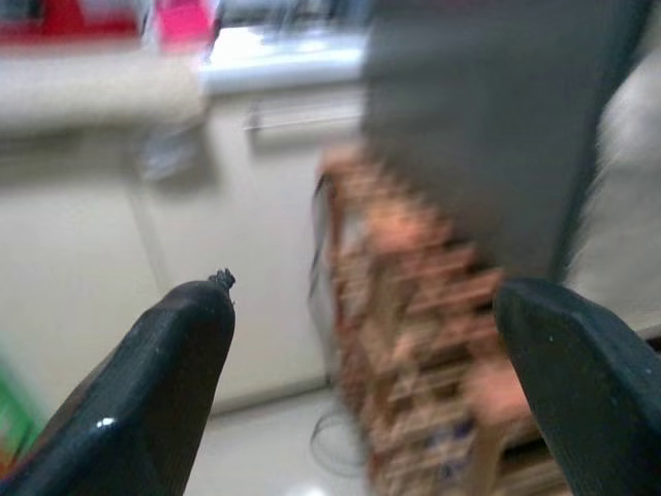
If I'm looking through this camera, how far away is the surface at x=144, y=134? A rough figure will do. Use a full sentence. The camera sees the surface at x=144, y=134 at a depth of 56 cm.
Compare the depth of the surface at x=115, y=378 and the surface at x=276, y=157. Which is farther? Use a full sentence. Given the surface at x=115, y=378 and the surface at x=276, y=157, the farther one from the lens is the surface at x=276, y=157.
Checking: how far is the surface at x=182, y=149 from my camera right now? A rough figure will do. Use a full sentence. The surface at x=182, y=149 appears at a camera distance of 59 cm.
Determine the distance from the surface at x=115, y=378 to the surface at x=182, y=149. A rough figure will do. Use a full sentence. In the real scene, the surface at x=115, y=378 and the surface at x=182, y=149 are separated by 58 cm, point to point.
